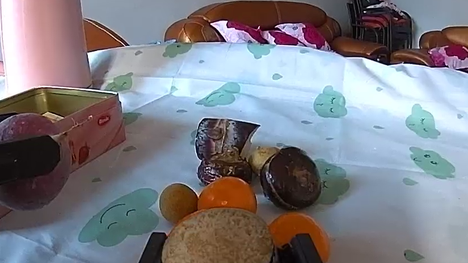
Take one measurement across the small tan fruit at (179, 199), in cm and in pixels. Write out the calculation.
True size ≈ 2.5 cm
Opposite edges: (160, 213), (193, 190)
Size in the image = √((193 − 160)² + (213 − 190)²) = 40 px
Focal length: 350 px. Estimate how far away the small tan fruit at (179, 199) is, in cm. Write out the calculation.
Distance = focal length × true size ÷ size in the image = 350 × 2.5 ÷ 40 = 21.9 cm
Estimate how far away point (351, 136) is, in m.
0.350
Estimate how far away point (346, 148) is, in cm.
32.1
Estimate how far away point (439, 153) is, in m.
0.310
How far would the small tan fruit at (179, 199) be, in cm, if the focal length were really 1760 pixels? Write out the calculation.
Distance = focal length × true size ÷ size in the image = 1760 × 2.5 ÷ 40 = 110.0 cm
